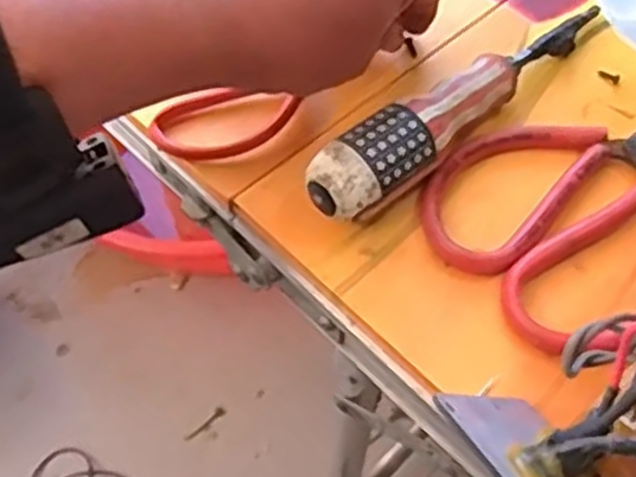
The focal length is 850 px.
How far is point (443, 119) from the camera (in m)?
0.367
